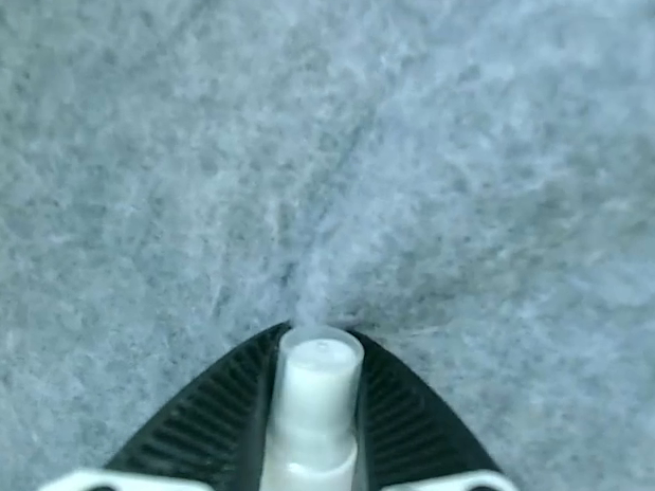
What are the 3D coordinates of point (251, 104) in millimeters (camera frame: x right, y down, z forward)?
(-17, -32, 108)

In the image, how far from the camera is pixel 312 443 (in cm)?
10.4

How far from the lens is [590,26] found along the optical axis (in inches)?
3.48

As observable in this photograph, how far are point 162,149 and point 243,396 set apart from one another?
0.061m

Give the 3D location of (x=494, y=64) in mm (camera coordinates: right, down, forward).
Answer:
(33, -36, 94)

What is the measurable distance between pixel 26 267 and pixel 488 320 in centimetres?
12.1

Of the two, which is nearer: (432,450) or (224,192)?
(432,450)

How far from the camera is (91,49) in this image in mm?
114

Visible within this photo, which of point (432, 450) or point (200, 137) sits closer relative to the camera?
point (432, 450)

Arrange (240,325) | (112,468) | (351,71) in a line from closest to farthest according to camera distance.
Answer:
(112,468)
(351,71)
(240,325)

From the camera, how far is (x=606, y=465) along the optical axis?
0.354ft

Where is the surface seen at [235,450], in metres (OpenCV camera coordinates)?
(-0.016, 0.036, 0.084)

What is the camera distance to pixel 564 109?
0.304 feet

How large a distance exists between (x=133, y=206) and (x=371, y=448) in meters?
0.081

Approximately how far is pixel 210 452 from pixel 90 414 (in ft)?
0.246

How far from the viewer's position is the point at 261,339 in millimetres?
116

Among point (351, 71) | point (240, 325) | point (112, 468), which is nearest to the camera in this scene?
point (112, 468)

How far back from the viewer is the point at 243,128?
0.359 feet

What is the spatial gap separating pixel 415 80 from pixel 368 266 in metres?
0.041

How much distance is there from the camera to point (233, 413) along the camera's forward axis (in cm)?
9.2

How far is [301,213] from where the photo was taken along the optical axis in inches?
4.36

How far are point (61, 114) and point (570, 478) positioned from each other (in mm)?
150

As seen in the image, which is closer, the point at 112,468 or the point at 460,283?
the point at 112,468
